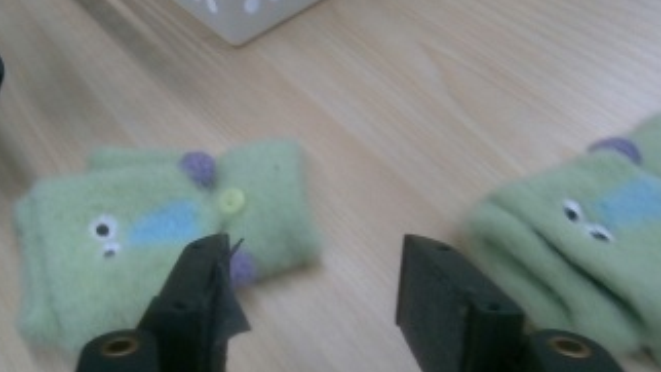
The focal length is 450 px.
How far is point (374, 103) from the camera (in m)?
0.214
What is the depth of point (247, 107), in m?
0.217
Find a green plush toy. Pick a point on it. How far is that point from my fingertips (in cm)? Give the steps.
Where the fingertips would meet: pixel (309, 264), depth ≈ 11.2 cm
Green plush toy: pixel (107, 222), depth ≈ 15.9 cm
Forward = object depth − fingertip depth = 15.9 − 11.2 = 4.7 cm
Right of the fingertips ≈ -6.8 cm
Down from the fingertips ≈ -1.2 cm
Straight-line distance = √(forward² + right² + down²) = √(4.7² + (-6.8)² + (-1.2)²) = 8.4 cm
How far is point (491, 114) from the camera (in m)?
0.207
